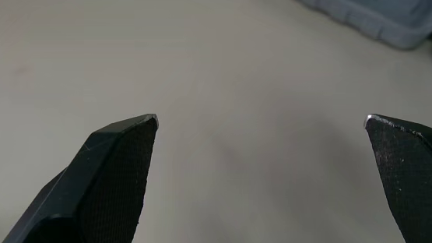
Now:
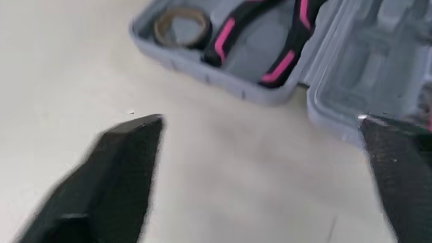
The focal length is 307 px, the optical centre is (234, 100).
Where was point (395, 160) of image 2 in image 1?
on the gripper
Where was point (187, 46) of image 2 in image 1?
out of view
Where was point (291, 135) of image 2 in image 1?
[422, 73]
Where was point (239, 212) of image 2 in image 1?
hidden
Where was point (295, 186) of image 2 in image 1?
[424, 111]
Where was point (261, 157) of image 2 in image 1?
[392, 84]
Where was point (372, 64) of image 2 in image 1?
out of view
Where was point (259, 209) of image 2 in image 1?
hidden
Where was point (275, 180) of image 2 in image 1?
[405, 103]
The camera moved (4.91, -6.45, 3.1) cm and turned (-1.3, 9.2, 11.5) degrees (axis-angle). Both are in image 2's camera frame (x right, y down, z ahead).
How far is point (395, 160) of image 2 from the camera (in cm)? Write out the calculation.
In image 1: it moves with the camera, so can't triangulate
Estimated depth ≈ 8.1 cm
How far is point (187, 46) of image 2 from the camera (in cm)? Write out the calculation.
In image 1: out of view, so can't triangulate
Estimated depth ≈ 21.0 cm
